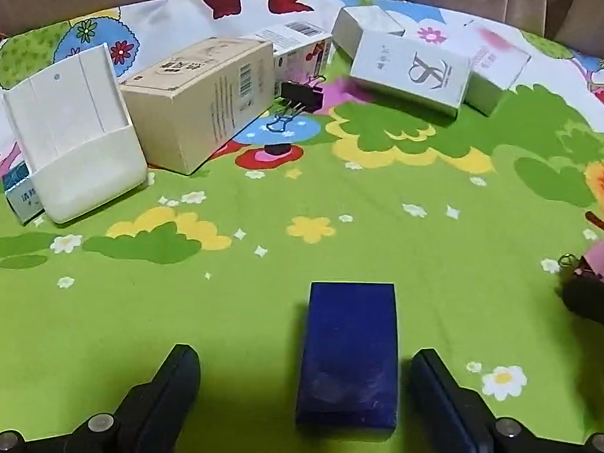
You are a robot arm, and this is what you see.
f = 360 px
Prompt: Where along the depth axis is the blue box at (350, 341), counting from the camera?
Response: I'd estimate 0.106 m.

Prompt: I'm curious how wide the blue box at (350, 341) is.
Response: 0.028 m

